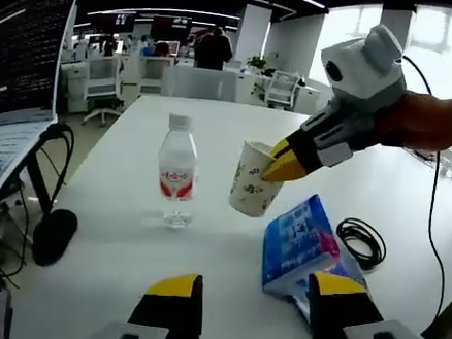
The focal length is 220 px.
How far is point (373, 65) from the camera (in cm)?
14.9
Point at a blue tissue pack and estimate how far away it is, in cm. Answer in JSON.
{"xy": [301, 246], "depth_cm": 26.0}
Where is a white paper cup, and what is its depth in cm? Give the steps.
Pixel: (253, 195)
Endpoints: (236, 173), (280, 187)
Size in pixels = √((280 − 236)² + (187 − 173)²) = 46 px
Physical size ≈ 5.4 cm
Distance = focal length × physical size / size in pixels = 220 × 5.4 / 46 = 25.8 cm
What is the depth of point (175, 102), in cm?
91.1
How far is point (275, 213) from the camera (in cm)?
39.8
